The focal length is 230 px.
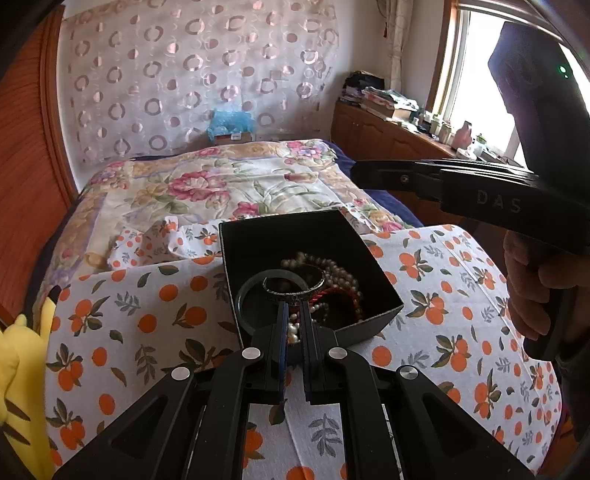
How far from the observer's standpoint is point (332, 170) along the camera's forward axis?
1120 millimetres

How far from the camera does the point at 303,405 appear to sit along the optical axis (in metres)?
0.146

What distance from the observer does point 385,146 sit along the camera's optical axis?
4.964ft

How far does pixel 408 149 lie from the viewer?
4.378 ft

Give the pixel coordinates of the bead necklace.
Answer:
[333, 272]

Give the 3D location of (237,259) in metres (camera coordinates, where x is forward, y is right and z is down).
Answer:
(0.222, -0.058, 0.019)

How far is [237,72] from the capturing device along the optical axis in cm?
141.9

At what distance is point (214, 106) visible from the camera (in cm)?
155.0

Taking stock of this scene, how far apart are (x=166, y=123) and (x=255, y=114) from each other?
0.750 metres

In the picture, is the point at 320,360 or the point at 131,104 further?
the point at 131,104

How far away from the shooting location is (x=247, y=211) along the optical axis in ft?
2.528

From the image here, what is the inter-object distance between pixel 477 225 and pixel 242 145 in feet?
5.294

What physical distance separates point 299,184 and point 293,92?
1.250 metres

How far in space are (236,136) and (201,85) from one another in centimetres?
53.9

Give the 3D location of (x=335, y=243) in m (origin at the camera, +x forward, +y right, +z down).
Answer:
(0.246, 0.044, 0.003)

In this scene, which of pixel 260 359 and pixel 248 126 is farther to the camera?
pixel 248 126

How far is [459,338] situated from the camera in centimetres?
19.8

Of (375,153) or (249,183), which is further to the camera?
(375,153)
